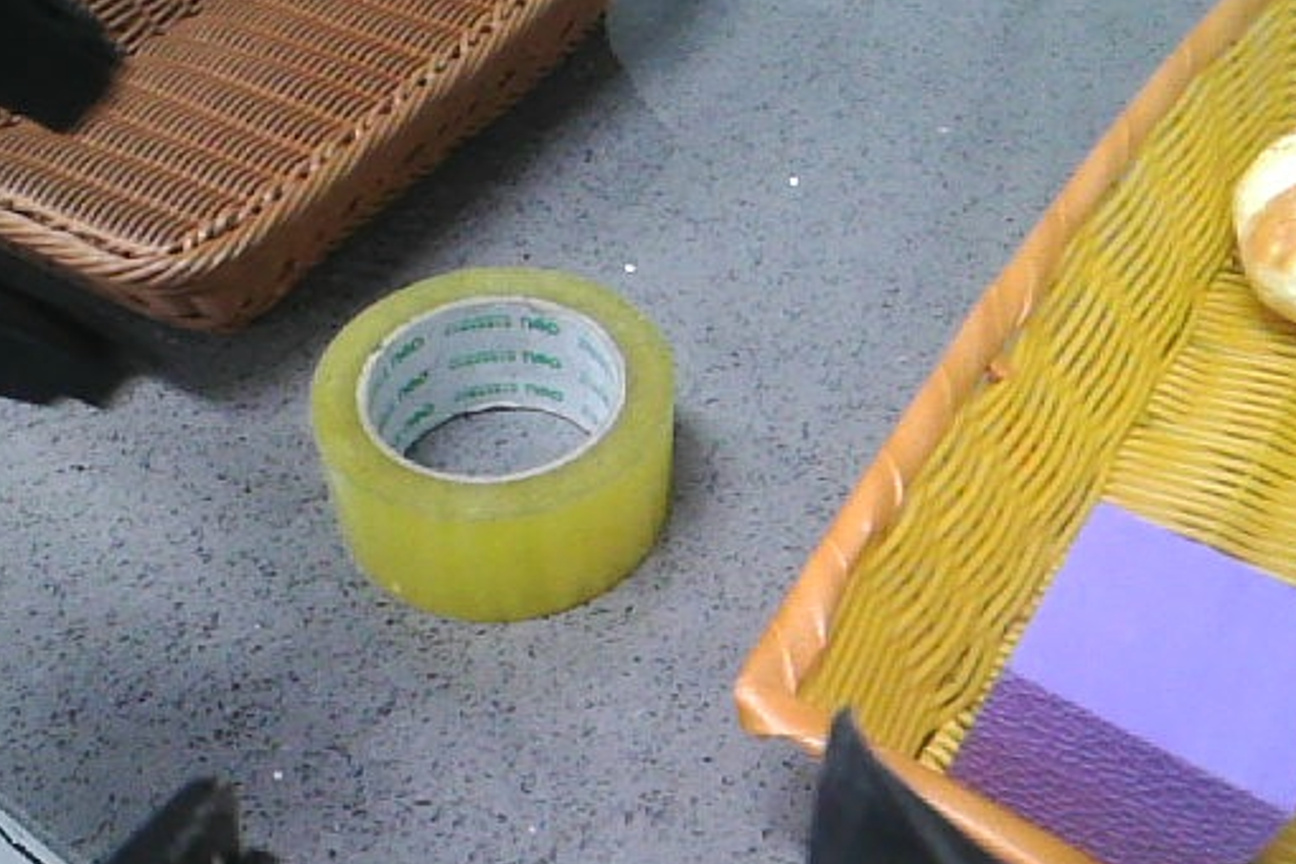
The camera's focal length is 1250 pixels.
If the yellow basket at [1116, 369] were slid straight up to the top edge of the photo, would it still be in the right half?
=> yes
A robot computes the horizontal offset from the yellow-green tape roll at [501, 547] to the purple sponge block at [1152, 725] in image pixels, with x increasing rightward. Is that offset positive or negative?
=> positive
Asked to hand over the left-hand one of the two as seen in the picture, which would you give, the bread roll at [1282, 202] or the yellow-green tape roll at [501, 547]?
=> the yellow-green tape roll
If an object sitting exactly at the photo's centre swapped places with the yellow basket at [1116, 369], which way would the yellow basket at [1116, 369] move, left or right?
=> left
